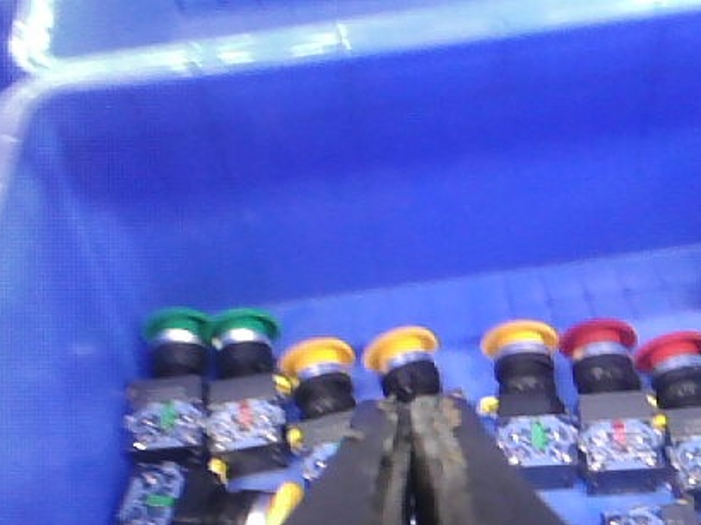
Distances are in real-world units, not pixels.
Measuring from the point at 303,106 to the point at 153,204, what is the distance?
0.290 feet

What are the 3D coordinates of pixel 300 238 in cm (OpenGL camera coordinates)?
(-2.6, 1.2, -43.0)

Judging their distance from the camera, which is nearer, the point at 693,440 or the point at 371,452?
the point at 371,452

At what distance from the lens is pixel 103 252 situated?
1.317 feet

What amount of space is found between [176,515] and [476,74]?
230mm

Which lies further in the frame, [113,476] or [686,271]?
[686,271]

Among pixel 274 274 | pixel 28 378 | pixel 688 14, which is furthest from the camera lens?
pixel 274 274

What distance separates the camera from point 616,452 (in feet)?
1.198

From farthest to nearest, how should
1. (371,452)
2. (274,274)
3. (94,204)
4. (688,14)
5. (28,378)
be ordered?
(274,274), (94,204), (688,14), (28,378), (371,452)

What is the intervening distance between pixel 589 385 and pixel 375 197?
137 millimetres

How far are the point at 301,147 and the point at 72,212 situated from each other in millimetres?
104

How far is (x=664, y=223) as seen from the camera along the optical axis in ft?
1.475

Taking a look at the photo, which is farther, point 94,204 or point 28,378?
point 94,204

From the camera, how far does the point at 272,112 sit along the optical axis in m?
0.373

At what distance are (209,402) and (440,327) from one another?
129mm

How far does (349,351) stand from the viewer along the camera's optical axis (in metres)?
0.412

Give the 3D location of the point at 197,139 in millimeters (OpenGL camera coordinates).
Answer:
(-68, 55, -379)

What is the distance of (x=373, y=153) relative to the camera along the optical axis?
1.294ft

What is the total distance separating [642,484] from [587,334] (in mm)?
75

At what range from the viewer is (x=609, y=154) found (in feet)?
1.345

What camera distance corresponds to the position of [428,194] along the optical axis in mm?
417

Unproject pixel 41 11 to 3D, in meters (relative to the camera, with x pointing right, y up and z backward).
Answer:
(-0.144, 0.118, -0.407)

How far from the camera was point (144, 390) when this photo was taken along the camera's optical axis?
40.6 centimetres
